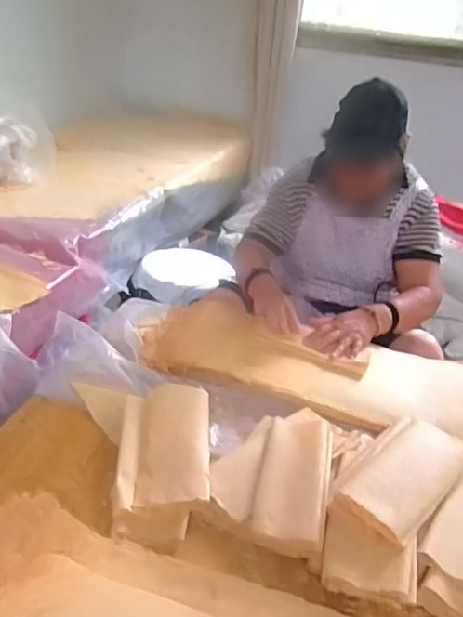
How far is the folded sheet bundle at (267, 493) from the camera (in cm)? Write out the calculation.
Endpoints: (302, 409), (302, 559)
True span ~ 25.1 cm
Span in pixels = 559 - 409 = 150 px
Focal length ~ 540 px
Distance from the camera = focal length * true span / span in pixels = 540 * 25.1 / 150 = 90.4 cm
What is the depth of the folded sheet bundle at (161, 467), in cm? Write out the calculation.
Endpoints: (165, 383), (161, 551)
True span ~ 28.2 cm
Span in pixels = sqrt((165 - 161)**2 + (551 - 383)**2) = 168 px
Distance from the camera = focal length * true span / span in pixels = 540 * 28.2 / 168 = 90.6 cm
